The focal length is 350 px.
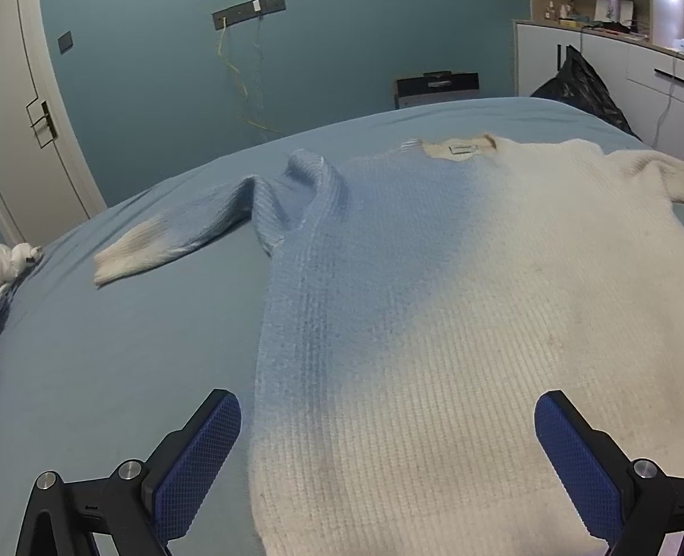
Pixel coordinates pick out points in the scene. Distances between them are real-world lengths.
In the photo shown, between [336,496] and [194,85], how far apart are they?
70.95 inches

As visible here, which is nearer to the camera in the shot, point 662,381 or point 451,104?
point 662,381

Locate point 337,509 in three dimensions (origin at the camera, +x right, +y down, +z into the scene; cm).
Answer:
(-0.8, 16.6, 21.6)

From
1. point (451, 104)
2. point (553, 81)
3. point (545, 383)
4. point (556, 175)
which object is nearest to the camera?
point (545, 383)

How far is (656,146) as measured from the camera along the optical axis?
0.92 metres

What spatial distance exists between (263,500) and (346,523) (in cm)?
6.5

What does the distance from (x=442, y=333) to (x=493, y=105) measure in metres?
0.83

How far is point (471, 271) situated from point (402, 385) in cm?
16.0

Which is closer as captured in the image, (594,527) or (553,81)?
(594,527)

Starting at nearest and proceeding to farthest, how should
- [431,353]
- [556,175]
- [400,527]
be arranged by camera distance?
1. [400,527]
2. [431,353]
3. [556,175]

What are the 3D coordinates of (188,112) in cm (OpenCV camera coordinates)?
(-79.4, -82.0, 151.8)

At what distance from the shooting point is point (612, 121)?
3.247 ft

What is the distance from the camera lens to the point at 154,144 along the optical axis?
1.56m

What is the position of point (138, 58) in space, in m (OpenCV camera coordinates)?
(-1.051, -1.073, 1.289)

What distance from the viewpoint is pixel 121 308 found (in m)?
0.47

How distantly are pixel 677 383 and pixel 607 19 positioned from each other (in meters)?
2.04

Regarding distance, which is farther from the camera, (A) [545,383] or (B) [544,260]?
(B) [544,260]

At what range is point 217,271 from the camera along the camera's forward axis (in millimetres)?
486

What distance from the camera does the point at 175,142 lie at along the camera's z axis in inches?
62.51

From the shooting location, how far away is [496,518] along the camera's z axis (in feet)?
0.62

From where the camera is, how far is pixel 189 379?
1.146 feet

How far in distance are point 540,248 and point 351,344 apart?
255 millimetres

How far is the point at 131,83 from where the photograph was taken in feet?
4.44
